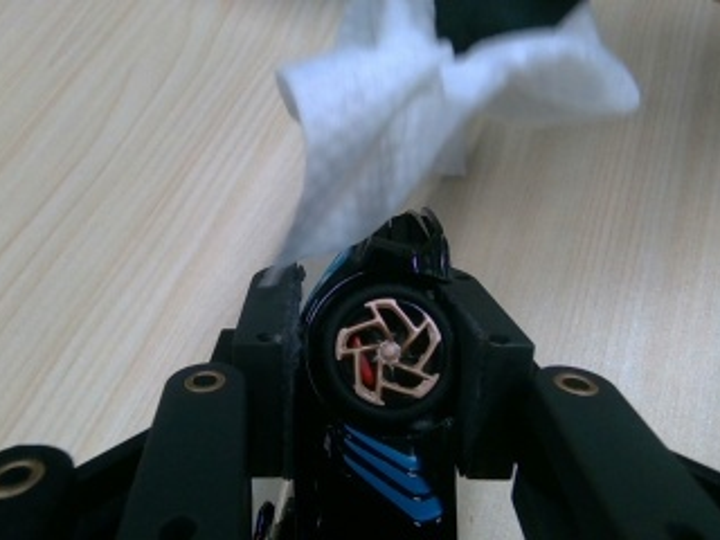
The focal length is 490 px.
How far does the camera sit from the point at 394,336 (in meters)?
0.082

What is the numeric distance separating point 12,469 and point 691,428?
0.165 meters

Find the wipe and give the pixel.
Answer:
(403, 102)

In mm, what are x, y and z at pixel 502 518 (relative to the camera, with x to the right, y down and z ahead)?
(37, 66, 132)

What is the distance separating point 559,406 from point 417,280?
0.031 meters

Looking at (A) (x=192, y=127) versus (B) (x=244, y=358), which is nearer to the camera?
(B) (x=244, y=358)

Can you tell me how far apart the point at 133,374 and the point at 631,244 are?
0.176 metres

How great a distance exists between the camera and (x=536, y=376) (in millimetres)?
74

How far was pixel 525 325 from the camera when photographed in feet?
0.533

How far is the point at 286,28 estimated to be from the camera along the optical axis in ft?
0.771

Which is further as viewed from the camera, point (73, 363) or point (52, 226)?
point (52, 226)

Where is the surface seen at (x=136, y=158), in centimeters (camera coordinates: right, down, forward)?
(-9.9, -4.9, 20.7)

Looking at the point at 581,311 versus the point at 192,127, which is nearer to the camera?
the point at 581,311

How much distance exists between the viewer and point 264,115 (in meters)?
0.211

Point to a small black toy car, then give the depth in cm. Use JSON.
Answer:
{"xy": [392, 361], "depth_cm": 8.0}

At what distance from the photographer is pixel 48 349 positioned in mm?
170

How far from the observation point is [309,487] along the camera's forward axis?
0.268 feet

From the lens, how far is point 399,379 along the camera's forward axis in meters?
0.081
